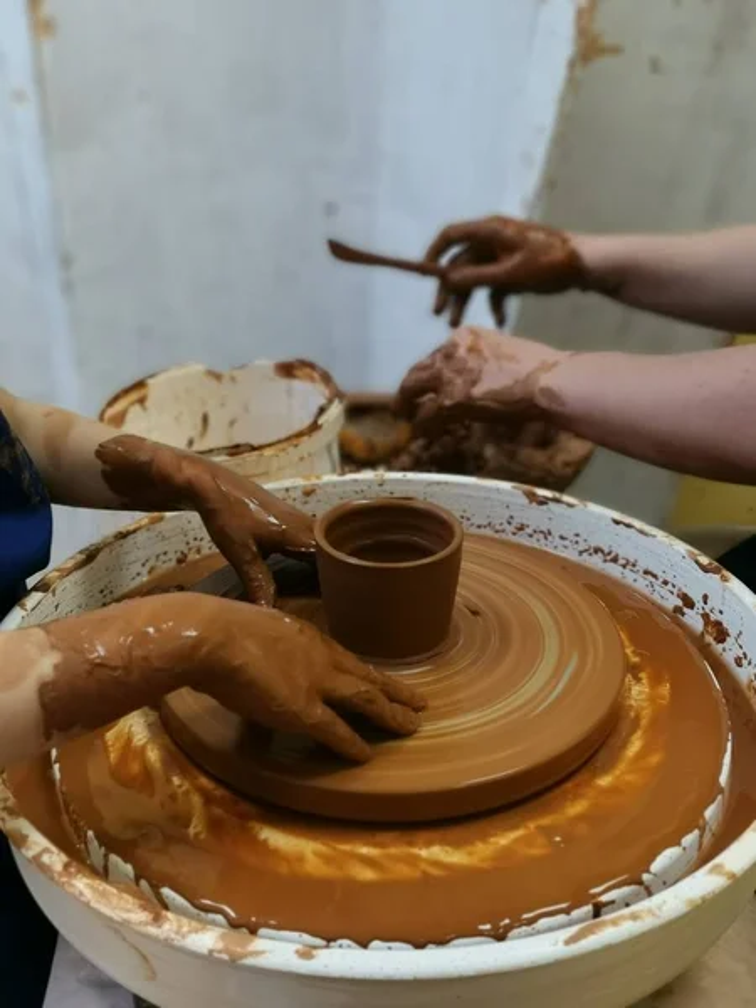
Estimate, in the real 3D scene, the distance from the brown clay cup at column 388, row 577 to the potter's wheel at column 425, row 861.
About 17.4 cm.
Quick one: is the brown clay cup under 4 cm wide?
No.
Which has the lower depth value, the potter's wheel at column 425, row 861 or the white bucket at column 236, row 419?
The potter's wheel.
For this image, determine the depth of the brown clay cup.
About 92.2 cm.
